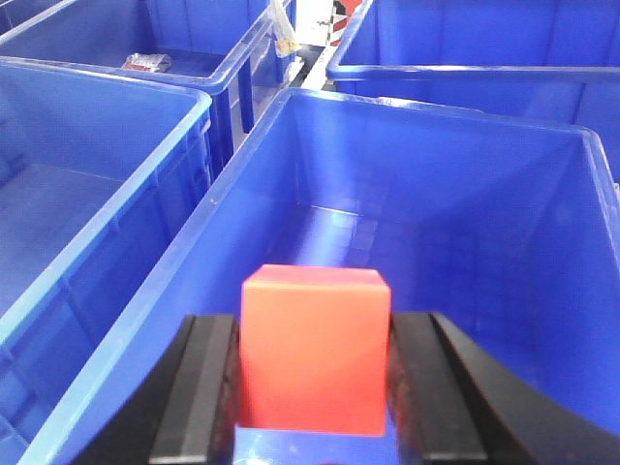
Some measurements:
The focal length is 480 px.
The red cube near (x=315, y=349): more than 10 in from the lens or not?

No

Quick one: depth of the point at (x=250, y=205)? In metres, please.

0.478 m, roughly.

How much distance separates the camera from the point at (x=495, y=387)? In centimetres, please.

It's roughly 8.0 cm from the lens.

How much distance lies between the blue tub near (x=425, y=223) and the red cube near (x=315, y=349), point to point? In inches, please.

~19.8 in

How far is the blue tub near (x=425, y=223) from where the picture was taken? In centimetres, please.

Around 59.2 cm.

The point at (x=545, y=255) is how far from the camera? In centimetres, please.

51.3 cm.

